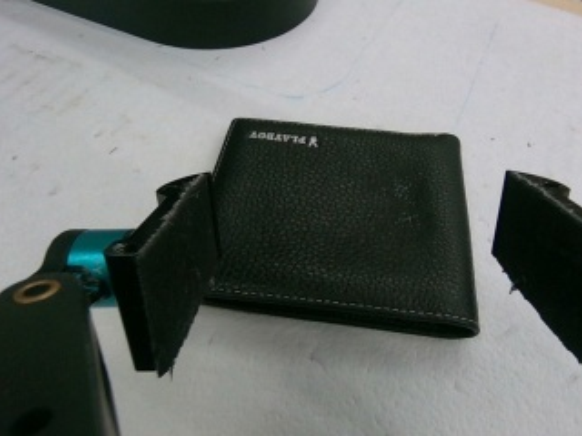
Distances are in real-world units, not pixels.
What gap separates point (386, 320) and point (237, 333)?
0.06 metres

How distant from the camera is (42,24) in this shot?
0.856 feet

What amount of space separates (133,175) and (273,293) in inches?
3.76

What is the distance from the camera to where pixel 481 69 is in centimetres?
24.0

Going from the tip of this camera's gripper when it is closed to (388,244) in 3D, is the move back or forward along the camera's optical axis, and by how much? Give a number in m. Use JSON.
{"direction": "forward", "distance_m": 0.040}

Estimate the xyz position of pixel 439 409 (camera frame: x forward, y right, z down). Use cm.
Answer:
(13.2, 5.1, 6.6)

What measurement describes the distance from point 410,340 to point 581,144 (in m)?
0.16

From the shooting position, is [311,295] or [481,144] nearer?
[311,295]

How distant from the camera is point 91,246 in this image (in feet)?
0.28

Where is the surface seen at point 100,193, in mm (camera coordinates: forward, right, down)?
(185, -85, -11)

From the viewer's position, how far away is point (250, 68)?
23.8 centimetres

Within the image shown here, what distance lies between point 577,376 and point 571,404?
0.035 ft

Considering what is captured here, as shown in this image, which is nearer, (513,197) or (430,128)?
(513,197)

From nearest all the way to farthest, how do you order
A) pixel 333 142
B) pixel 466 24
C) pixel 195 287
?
pixel 195 287 → pixel 333 142 → pixel 466 24

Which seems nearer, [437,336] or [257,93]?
[437,336]

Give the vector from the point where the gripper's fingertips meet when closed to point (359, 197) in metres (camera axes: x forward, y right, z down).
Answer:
(0.053, 0.010, -0.015)

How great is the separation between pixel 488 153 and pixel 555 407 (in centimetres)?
12.3

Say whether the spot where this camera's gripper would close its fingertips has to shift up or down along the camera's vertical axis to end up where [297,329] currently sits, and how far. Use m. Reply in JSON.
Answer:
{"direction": "down", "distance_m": 0.035}

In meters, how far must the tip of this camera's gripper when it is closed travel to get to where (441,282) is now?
0.05

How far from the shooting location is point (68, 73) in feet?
0.77

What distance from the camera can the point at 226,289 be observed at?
14.4cm

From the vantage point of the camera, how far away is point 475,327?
13.5 centimetres

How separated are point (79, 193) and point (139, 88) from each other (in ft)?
0.25

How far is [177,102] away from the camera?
0.22 m

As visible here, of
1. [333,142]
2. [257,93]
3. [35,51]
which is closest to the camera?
[333,142]

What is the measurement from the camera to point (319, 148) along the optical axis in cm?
18.0

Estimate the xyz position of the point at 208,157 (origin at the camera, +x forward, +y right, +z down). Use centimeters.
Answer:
(19.7, -4.0, -3.0)
